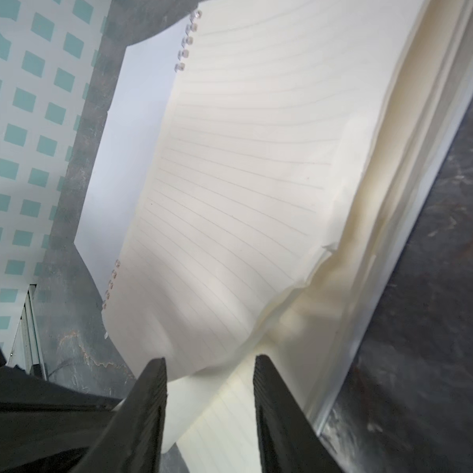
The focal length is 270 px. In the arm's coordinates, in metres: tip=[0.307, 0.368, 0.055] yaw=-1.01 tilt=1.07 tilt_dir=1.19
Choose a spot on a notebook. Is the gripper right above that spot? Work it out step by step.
Notebook: pixel (282, 123)
Where the gripper would land: (277, 368)
Offset right in the image: about 0.024 m
Offset up in the image: about 0.103 m
Image right, in the arm's axes = (cos(yaw), sin(yaw)) = (cos(-1.01), sin(-1.01)) = (0.532, -0.847)
Image up, in the arm's axes = (-sin(yaw), cos(yaw)) = (0.847, 0.532)
Move = offset right * image right + offset up * image up = 0.024 * (0.532, -0.847) + 0.103 * (0.847, 0.532) = (0.100, 0.034) m
Goal = tip + move = (0.307, 0.368) + (0.100, 0.034) = (0.407, 0.402) m
Length of the move = sqrt(0.100^2 + 0.034^2) = 0.106 m
Lined up (within 0.02 m)? 0.106 >= 0.02, so no
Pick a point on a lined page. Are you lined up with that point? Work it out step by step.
Lined page: pixel (279, 95)
Where the gripper would land: (277, 368)
Offset right in the image: about 0.025 m
Offset up in the image: about 0.118 m
Image right, in the arm's axes = (cos(yaw), sin(yaw)) = (cos(-1.01), sin(-1.01)) = (0.532, -0.847)
Image up, in the arm's axes = (-sin(yaw), cos(yaw)) = (0.847, 0.532)
Move = offset right * image right + offset up * image up = 0.025 * (0.532, -0.847) + 0.118 * (0.847, 0.532) = (0.113, 0.042) m
Goal = tip + move = (0.307, 0.368) + (0.113, 0.042) = (0.420, 0.410) m
Length of the move = sqrt(0.113^2 + 0.042^2) = 0.121 m
Lined up (within 0.02 m)? 0.121 >= 0.02, so no
